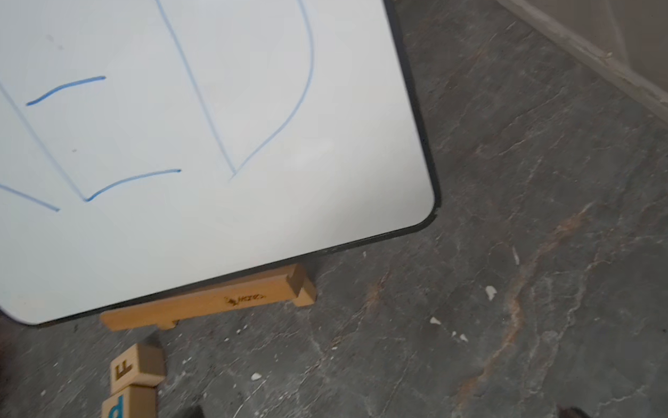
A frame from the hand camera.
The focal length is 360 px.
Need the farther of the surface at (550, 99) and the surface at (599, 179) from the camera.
The surface at (550, 99).
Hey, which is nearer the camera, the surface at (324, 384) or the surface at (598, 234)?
The surface at (598, 234) is closest.
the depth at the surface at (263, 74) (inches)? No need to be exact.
Depth: 9 in.
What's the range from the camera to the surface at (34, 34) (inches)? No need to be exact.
Depth: 9 in.
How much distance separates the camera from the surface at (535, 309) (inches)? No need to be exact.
Roughly 9 in.
